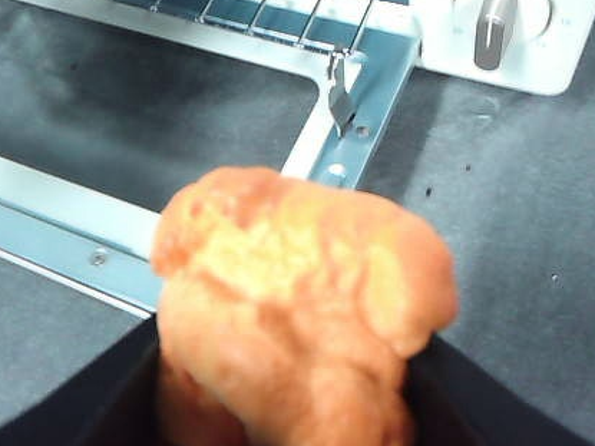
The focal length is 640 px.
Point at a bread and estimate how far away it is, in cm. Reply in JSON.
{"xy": [301, 316], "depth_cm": 9.6}
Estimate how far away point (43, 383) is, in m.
0.299
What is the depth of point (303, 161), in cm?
29.7
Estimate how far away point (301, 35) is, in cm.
32.5
